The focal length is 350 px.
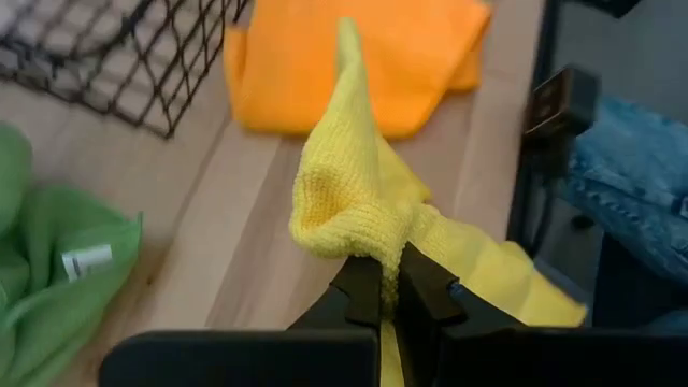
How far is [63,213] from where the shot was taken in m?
0.213

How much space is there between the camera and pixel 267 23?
272 mm

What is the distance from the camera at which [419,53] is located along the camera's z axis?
273 millimetres

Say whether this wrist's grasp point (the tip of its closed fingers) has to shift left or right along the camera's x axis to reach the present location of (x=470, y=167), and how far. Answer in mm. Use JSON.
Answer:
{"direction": "right", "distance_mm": 91}

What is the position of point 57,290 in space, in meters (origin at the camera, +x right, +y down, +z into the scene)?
(-0.155, 0.050, 0.185)

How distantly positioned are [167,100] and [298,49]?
0.109 meters

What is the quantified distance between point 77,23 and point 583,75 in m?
0.395

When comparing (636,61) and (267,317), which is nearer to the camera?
(267,317)

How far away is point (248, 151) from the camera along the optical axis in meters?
0.265

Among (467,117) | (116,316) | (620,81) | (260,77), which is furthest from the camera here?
(620,81)

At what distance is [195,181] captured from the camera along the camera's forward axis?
10.00 inches

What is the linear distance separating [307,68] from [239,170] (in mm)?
95

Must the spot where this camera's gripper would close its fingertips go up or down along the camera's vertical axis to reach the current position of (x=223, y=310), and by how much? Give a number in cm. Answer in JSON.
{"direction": "down", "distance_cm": 5.7}

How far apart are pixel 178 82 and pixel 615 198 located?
22.78 inches

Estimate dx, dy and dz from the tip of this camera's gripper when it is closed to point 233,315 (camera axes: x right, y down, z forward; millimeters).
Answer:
(-86, 60, 123)

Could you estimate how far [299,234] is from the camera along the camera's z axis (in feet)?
0.335

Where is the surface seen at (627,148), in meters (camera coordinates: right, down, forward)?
(0.400, -0.069, 0.492)

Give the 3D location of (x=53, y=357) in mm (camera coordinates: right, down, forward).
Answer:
(-167, 91, 196)

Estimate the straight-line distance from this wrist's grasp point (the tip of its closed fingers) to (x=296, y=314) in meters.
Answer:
0.149

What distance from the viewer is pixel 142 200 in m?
0.246

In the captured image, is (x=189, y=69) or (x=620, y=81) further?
(x=620, y=81)

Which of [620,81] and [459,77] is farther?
[620,81]

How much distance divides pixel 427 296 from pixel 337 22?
0.263 m

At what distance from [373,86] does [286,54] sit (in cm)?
7.2

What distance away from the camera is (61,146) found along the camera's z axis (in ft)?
0.812

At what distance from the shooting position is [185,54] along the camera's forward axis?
280 millimetres

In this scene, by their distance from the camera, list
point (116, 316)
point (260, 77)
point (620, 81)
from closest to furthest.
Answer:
point (116, 316) < point (260, 77) < point (620, 81)
